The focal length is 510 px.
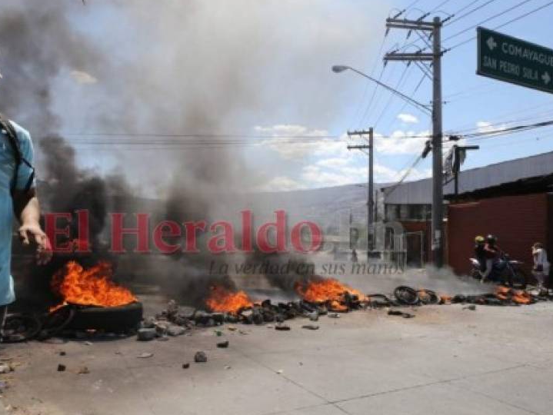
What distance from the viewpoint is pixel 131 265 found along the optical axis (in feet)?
43.4

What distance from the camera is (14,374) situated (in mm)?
4997

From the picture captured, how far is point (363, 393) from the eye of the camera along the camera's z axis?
4524mm

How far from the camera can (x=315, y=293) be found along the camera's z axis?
1069 cm

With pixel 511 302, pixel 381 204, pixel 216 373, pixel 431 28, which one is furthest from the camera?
pixel 381 204

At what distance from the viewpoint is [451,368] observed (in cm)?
540

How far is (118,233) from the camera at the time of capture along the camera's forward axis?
12.6m

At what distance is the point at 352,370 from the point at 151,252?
9.68m

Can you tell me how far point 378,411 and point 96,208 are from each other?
9.61m

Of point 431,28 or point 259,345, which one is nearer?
point 259,345

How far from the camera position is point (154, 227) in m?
14.4

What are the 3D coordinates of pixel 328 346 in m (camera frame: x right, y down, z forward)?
(0.65, 1.76, 6.39)

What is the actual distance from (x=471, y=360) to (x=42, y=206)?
9908mm

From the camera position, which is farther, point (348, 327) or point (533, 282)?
point (533, 282)

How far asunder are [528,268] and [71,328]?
1351 cm

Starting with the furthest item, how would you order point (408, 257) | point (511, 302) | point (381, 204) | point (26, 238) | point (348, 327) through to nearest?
point (381, 204), point (408, 257), point (511, 302), point (348, 327), point (26, 238)

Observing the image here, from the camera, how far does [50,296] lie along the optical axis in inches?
332

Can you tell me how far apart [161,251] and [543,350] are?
32.7 feet

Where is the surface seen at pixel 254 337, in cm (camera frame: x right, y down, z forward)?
(-30, 181, 702)

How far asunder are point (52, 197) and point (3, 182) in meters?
10.5

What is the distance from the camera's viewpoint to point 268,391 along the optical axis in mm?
4543

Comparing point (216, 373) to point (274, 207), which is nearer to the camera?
point (216, 373)

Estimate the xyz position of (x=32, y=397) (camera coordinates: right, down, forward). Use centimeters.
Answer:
(-210, 164, 433)
